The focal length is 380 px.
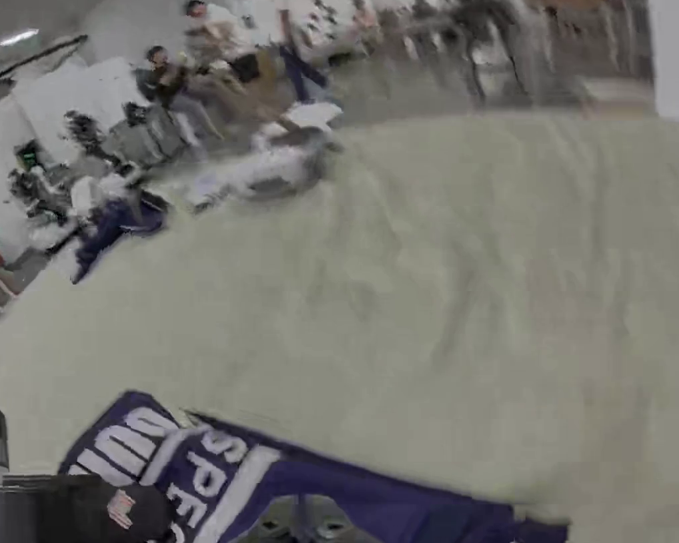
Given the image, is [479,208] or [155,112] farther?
[155,112]

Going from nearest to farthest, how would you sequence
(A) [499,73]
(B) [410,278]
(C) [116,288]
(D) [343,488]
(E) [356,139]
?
(D) [343,488] → (B) [410,278] → (C) [116,288] → (E) [356,139] → (A) [499,73]

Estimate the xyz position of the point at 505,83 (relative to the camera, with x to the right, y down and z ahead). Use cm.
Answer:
(126.8, -145.8, 254.1)

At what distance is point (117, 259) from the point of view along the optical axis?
821 mm

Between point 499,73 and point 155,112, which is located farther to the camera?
point 155,112

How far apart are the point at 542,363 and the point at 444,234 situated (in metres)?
0.245

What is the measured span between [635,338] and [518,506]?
0.687 feet

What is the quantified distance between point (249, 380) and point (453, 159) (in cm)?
56.5

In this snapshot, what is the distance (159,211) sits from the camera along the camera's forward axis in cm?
90.6

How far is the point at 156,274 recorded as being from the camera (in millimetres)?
672

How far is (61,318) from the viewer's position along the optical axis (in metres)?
0.680

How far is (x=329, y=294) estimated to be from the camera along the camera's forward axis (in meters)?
0.473

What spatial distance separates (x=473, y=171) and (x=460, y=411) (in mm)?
478

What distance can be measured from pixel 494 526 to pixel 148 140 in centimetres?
520.6

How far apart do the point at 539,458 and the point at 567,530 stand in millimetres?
63

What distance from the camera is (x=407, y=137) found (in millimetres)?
882

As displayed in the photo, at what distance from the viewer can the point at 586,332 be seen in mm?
324

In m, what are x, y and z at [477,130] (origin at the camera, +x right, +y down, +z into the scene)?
(0.321, -0.332, 0.820)

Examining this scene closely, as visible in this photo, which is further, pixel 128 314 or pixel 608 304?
pixel 128 314

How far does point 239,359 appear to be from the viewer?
422mm

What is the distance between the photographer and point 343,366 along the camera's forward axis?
374mm

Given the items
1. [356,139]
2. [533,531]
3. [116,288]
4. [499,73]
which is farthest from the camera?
[499,73]

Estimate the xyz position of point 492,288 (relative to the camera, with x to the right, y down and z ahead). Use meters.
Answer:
(0.171, 0.015, 0.406)
